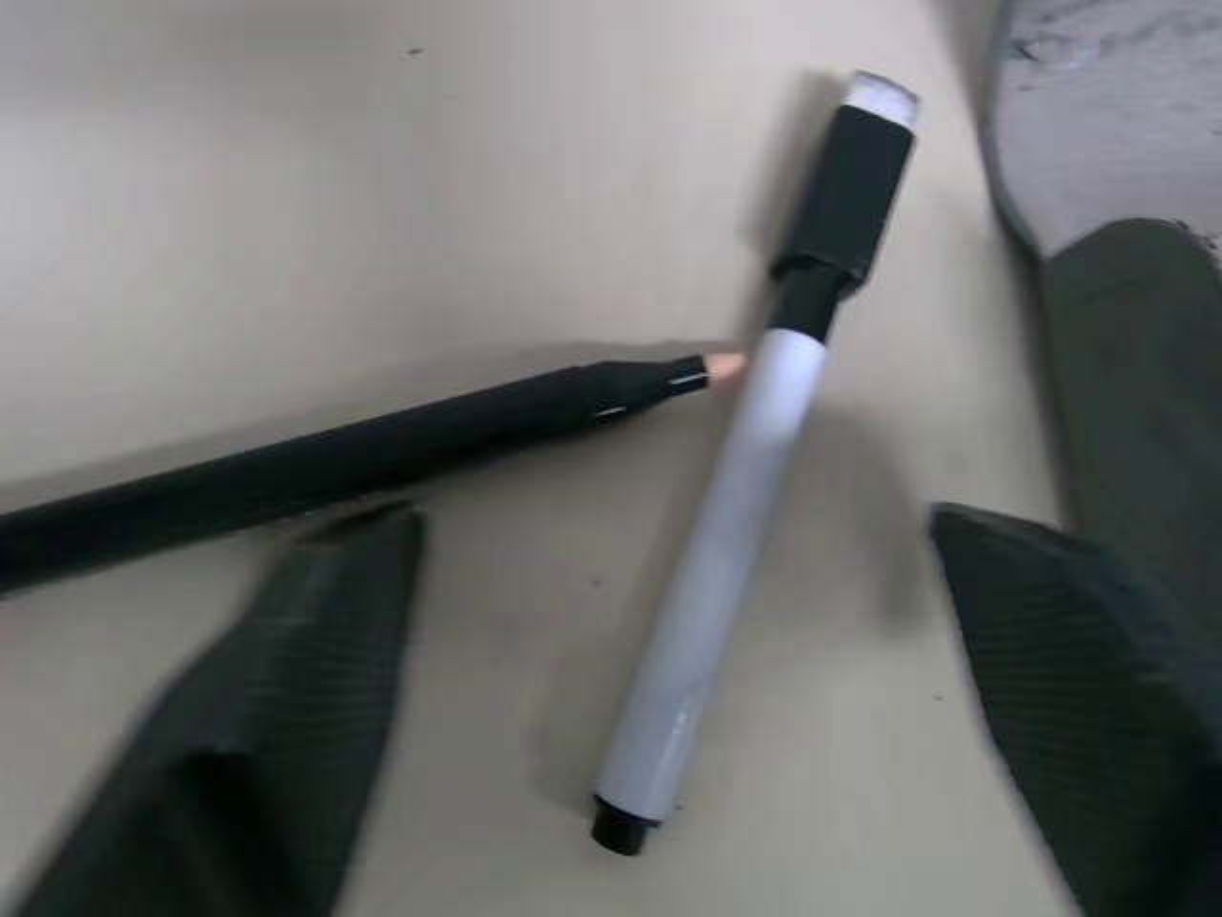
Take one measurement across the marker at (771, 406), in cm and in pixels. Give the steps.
Actual size ≈ 12.2 cm
Opposite edges: (609, 850), (891, 82)
Size in pixels = sqrt((891 - 609)^2 + (850 - 82)^2) = 818 px
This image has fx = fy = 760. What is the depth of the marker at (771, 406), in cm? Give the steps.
Distance from the camera = focal length * actual size / size in pixels = 760 * 12.2 / 818 = 11.3 cm
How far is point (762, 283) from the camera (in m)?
0.118
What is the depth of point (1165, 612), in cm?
6.5
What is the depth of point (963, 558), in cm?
9.2
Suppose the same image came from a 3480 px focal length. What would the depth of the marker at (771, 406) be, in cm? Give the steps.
Distance from the camera = focal length * actual size / size in pixels = 3480 * 12.2 / 818 = 51.9 cm
